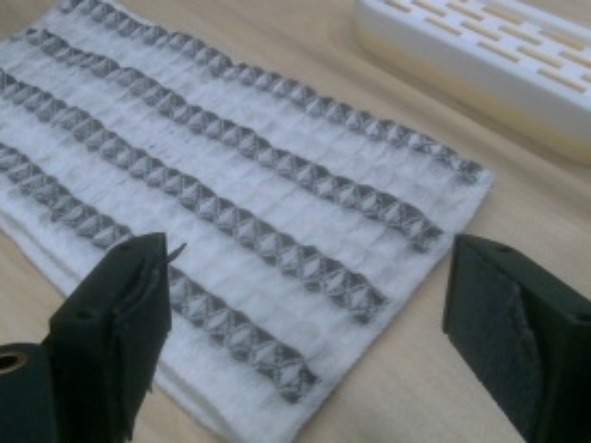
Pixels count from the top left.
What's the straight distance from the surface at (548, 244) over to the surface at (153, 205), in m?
I'd say 0.154 meters.
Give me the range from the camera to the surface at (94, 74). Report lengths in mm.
The surface at (94, 74) sits about 248 millimeters away.
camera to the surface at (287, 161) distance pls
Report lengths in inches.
8.1 inches, roughly.
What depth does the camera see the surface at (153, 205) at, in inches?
Roughly 7.6 inches from the viewpoint.
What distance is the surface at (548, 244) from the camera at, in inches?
It's roughly 7.1 inches from the lens.
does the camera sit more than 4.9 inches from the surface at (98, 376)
No
